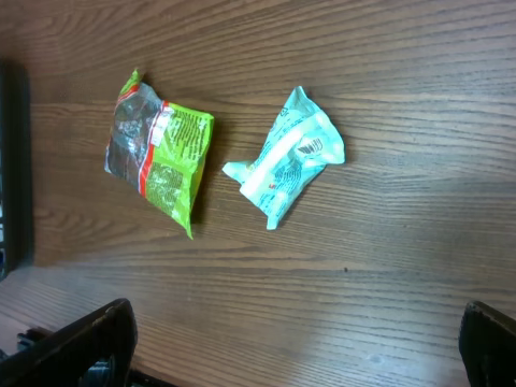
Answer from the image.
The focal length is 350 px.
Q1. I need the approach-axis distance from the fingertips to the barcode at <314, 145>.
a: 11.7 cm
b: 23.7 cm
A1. b: 23.7 cm

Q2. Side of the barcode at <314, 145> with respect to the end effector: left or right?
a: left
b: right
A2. b: right

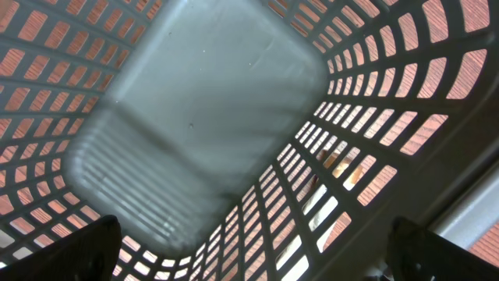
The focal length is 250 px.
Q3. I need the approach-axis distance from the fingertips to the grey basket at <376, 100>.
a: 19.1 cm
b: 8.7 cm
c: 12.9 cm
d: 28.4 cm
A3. c: 12.9 cm

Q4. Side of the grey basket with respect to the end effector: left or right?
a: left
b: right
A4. b: right

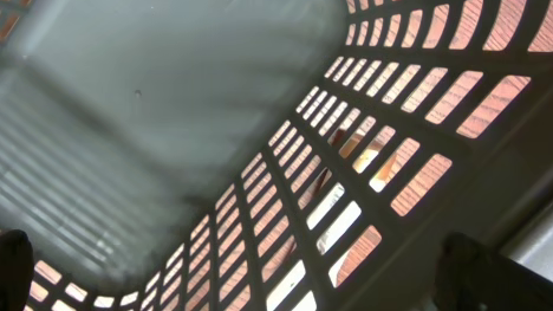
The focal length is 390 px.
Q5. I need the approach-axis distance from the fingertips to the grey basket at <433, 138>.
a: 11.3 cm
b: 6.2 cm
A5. b: 6.2 cm

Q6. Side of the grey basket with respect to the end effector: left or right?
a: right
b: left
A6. a: right

